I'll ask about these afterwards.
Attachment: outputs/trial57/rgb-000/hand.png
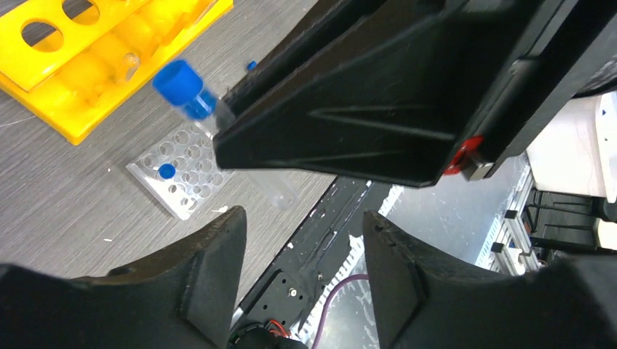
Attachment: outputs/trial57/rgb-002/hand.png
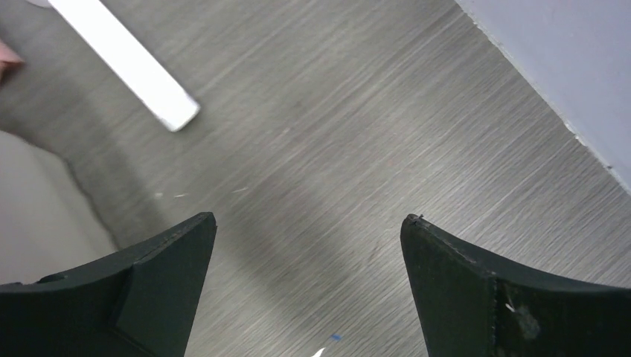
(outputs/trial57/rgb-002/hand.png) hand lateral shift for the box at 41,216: Left by 0.167 meters
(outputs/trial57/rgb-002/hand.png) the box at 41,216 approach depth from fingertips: 0.031 meters
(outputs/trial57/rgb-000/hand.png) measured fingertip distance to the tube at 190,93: 0.078 meters
